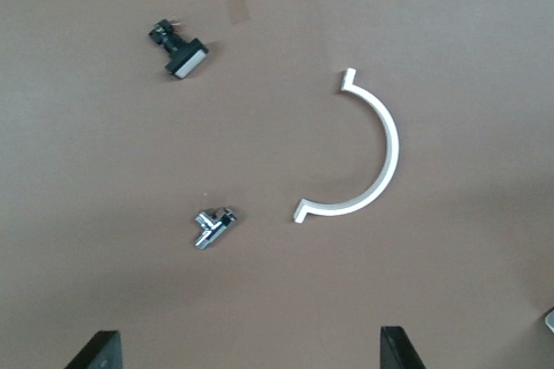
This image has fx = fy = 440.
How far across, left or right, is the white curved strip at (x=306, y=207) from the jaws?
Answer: right: 4.1 centimeters
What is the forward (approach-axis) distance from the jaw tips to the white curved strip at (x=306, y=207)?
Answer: 37.3 centimeters
